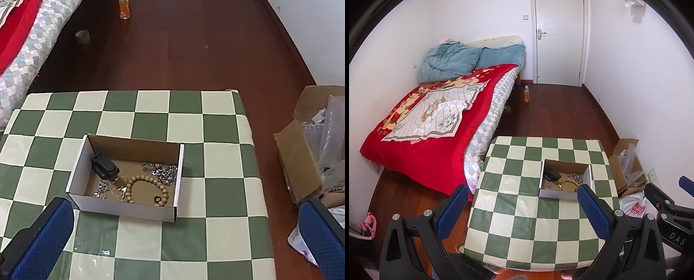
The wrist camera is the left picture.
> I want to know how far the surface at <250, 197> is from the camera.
approximately 49.0 centimeters
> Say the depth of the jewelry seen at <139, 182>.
approximately 50.7 centimeters
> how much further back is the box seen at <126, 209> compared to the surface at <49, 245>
approximately 34.4 centimeters
